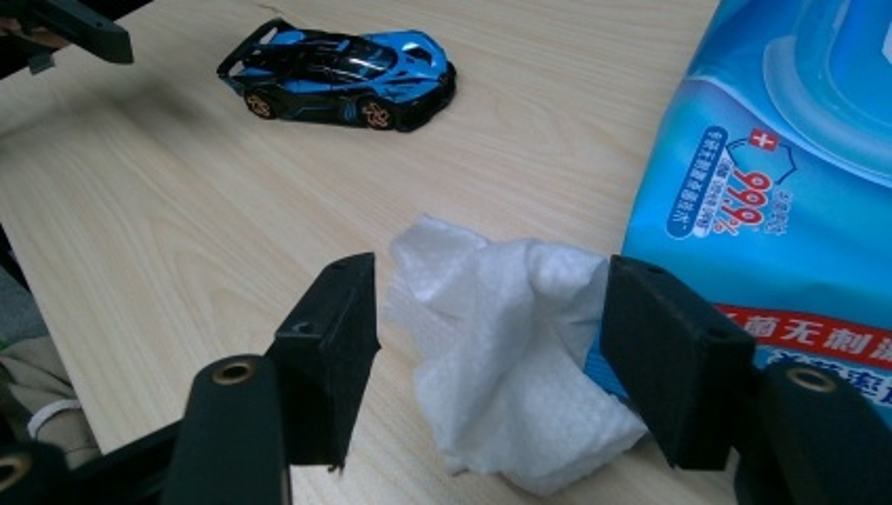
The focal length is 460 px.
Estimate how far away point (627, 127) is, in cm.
22.8
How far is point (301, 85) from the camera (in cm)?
27.2
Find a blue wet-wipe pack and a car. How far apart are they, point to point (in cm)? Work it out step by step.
Blue wet-wipe pack: pixel (777, 190), depth ≈ 11.4 cm
Car: pixel (343, 68), depth ≈ 26.9 cm
Gap in the image plane ≈ 17.1 cm
Depth gap = 26.9 - 11.4 = 15.5 cm
Total distance = √(gap in the image plane² + depth gap²) = √(17.1² + 15.5²) = 23.1 cm
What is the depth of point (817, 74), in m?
0.135
